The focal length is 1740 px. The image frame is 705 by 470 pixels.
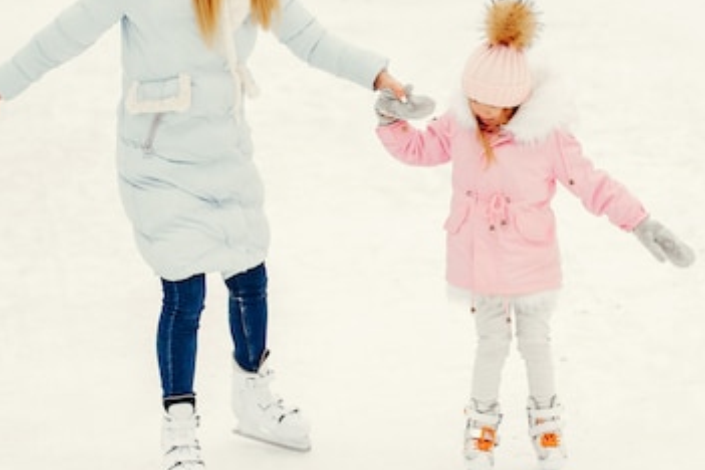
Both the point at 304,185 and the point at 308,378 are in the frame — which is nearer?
the point at 308,378

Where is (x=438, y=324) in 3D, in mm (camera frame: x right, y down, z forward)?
(305, 316, 6164)

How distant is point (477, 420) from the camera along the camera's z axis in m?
4.41

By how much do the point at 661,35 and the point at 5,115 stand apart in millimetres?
6516

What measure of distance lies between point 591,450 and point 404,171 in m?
4.56

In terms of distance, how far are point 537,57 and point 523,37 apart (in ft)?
0.39

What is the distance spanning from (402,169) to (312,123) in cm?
173

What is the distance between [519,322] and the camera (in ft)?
14.4

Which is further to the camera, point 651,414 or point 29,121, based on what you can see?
point 29,121

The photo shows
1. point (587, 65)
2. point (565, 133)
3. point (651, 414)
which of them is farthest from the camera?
point (587, 65)

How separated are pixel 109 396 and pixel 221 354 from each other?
555 mm

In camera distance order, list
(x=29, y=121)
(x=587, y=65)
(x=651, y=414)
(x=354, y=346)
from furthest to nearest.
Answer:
1. (x=587, y=65)
2. (x=29, y=121)
3. (x=354, y=346)
4. (x=651, y=414)

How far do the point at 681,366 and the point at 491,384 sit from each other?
4.33 feet

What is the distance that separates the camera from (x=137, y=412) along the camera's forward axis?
17.2 feet

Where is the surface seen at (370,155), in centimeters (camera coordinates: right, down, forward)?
(10, -44, 972)

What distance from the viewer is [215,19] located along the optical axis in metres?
4.25

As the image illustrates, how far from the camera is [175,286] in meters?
4.39

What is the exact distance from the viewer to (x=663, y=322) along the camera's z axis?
6068 mm

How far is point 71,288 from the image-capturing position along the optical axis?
6.96m

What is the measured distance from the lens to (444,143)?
438cm

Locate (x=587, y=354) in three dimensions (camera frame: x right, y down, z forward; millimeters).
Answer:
(770, 392, 5698)

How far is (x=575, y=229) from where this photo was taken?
7.72 meters
